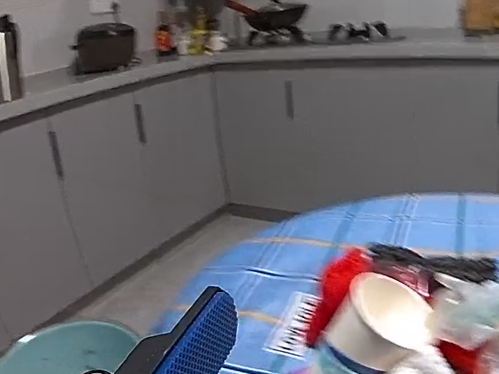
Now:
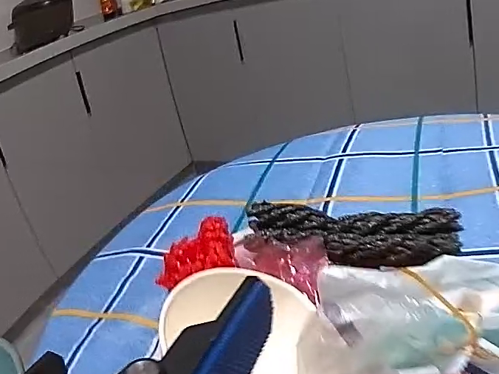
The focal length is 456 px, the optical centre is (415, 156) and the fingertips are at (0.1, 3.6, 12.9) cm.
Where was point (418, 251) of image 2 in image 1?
[477, 279]
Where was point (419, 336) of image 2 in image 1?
[486, 310]
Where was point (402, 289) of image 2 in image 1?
[477, 288]
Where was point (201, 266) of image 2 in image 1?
[353, 276]
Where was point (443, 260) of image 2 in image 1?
[491, 285]
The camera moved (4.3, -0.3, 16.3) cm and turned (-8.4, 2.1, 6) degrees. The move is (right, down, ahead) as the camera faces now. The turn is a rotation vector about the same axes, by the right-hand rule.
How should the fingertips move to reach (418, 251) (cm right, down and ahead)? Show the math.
Match in image 1: (477, 279)
Lens distortion: small
Corrected for the turn = (477, 279) rotated by (8.4, -2.1, -6) degrees = (467, 203)
Disparity in x = 467 - 418 = 49 px
Pixels from centre = 467 - 415 = 52 px
Depth = (focal length · move right - pixels from centre · move ahead) / disparity = (456 · 4.3 - 52 · 16.3) / 49 = (1960.8 - 847.6) / 49 = 1113.2 / 49 = 22.7 cm
Right of the camera = (x - centre x) · depth / focal length = (418 - 415) · 22.7 / 456 = 0.1 cm
Down from the camera = (y - centre y) · depth / focal length = (251 - 156) · 22.7 / 456 = 4.7 cm
Offset = (right, down, depth) - fingertips = (0.1, 4.7, 22.7) - (0.1, 3.6, 12.9) = (0.0, 1.1, 9.8) cm
Between the fingers? no
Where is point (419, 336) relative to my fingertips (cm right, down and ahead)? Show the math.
Match in image 1: (486, 310)
Lens distortion: small
Corrected for the turn = (486, 310) rotated by (8.4, -2.1, -6) degrees = (478, 231)
Disparity in y = 231 - 336 = -105 px
Pixels from centre = 231 - 156 = 75 px
Depth = (focal length · move down - pixels from centre · move ahead) / disparity = (456 · (-0.3) - 75 · 16.3) / (-105) = (-136.8 - 1222.5) / (-105) = -1359.3 / (-105) = 12.9 cm
Right of the camera ≈ 0.1 cm
Down from the camera ≈ 5.4 cm
Offset = (right, down, depth) - fingertips = (0.1, 5.4, 12.9) - (0.1, 3.6, 12.9) = (0.0, 1.8, 0.0) cm
Between the fingers? maybe
